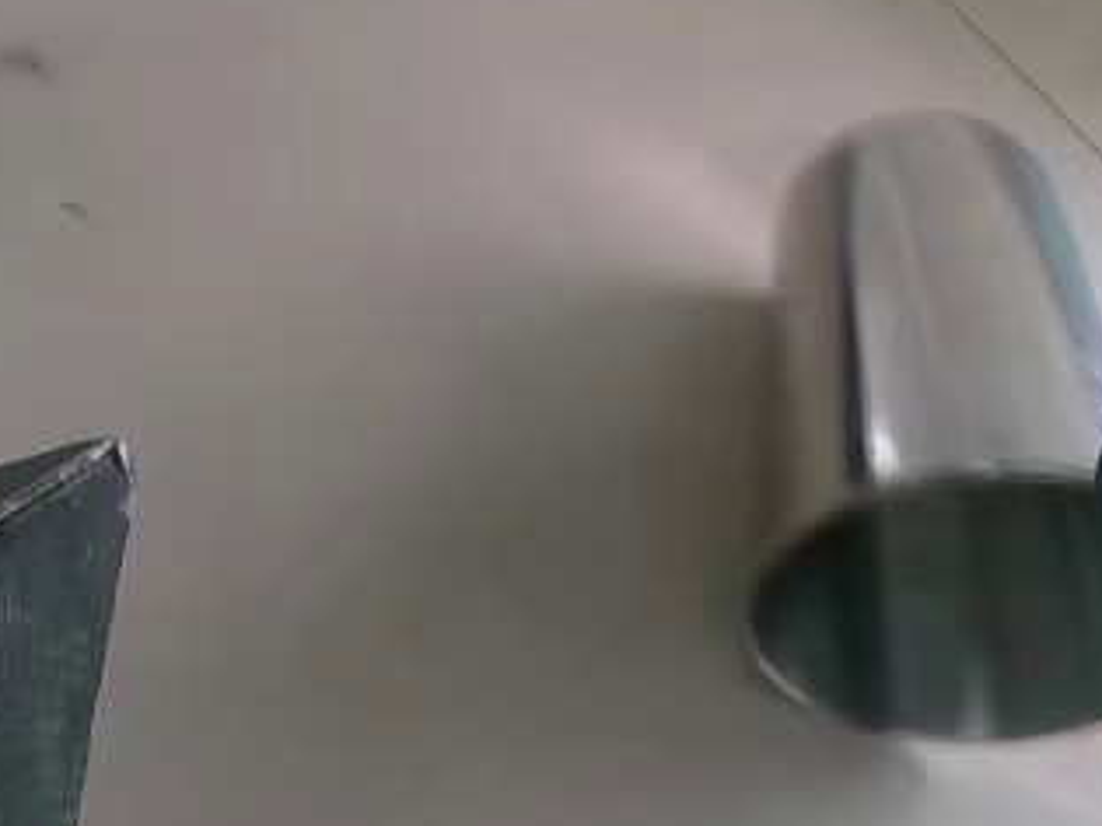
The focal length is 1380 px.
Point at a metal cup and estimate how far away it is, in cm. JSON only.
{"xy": [956, 386], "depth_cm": 17.8}
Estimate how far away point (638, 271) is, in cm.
23.2
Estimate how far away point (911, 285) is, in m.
0.194
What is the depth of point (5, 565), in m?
0.078
